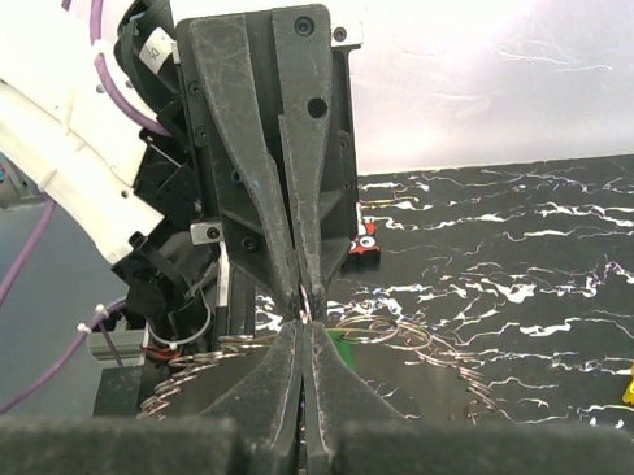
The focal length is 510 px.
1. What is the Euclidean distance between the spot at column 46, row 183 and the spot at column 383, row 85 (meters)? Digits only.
0.454
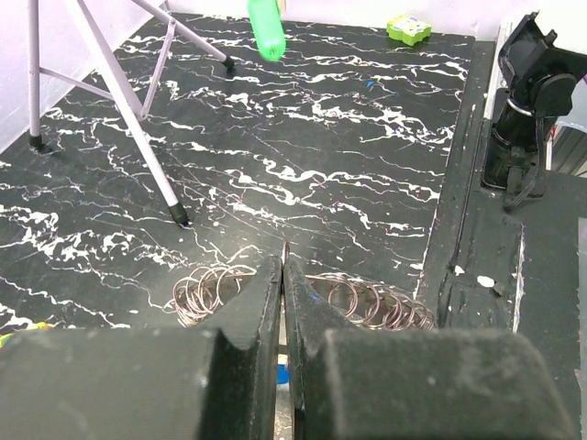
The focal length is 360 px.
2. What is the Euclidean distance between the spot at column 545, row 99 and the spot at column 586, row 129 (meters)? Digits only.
0.160
